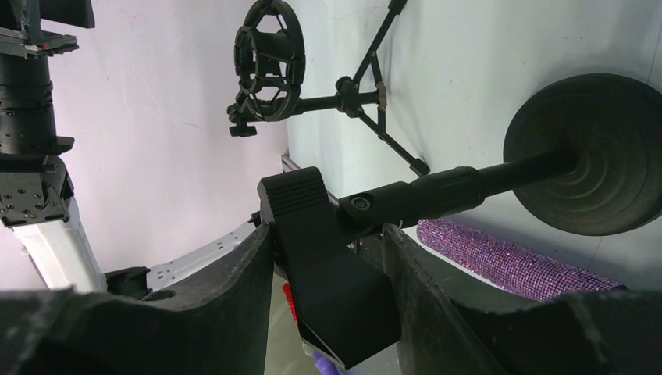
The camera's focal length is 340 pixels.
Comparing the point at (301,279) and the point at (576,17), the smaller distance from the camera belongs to the point at (301,279).
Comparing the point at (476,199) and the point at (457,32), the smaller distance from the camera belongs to the point at (476,199).
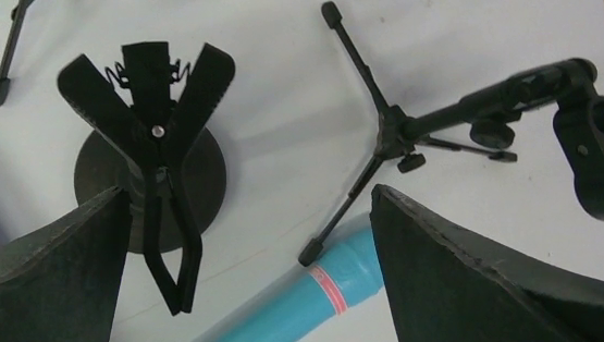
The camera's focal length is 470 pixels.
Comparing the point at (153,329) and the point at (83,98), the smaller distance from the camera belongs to the point at (83,98).
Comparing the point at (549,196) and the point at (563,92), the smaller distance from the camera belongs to the point at (563,92).
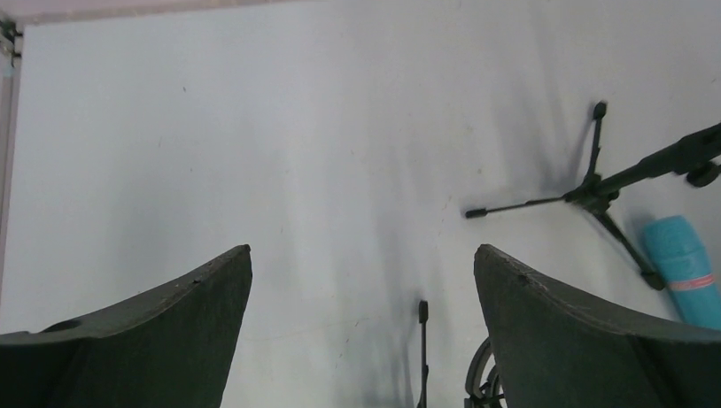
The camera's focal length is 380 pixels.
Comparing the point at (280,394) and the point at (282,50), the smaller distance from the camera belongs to the point at (280,394).
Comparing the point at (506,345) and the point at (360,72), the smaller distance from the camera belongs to the point at (506,345).
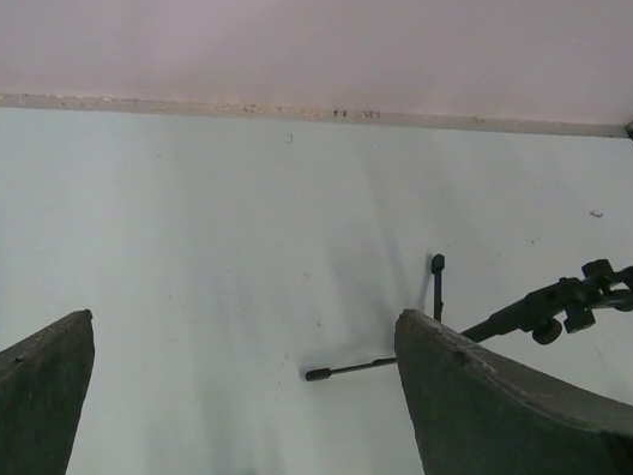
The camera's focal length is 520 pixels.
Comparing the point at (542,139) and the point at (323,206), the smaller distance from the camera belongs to the point at (323,206).
